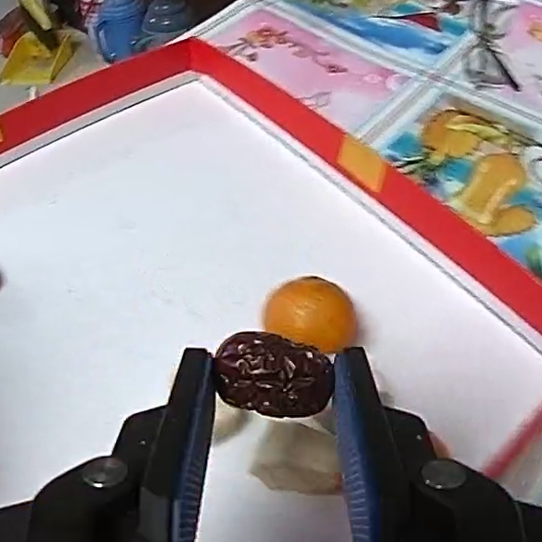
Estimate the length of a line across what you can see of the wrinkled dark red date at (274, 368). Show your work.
Actual size: about 1.8 cm
Edges: (261, 414), (284, 338)
Size in the image = sqrt((284 - 261)^2 + (414 - 338)^2) = 79 px
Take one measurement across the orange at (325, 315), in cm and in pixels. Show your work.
Actual size: about 3.0 cm
Edges: (269, 295), (356, 327)
Size in the image = sqrt((356 - 269)^2 + (327 - 295)^2) = 93 px
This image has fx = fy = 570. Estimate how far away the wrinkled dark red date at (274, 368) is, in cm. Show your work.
Distance from the camera = focal length * actual size / size in the image = 570 * 1.8 / 79 = 13.0 cm
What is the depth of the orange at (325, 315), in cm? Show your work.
Distance from the camera = focal length * actual size / size in the image = 570 * 3.0 / 93 = 18.4 cm
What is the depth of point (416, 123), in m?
0.30
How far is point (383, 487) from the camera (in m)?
0.07
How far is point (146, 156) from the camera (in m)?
0.27
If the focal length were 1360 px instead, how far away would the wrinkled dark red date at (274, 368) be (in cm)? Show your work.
Distance from the camera = focal length * actual size / size in the image = 1360 * 1.8 / 79 = 31.0 cm
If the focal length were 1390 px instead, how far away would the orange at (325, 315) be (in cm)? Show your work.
Distance from the camera = focal length * actual size / size in the image = 1390 * 3.0 / 93 = 44.8 cm
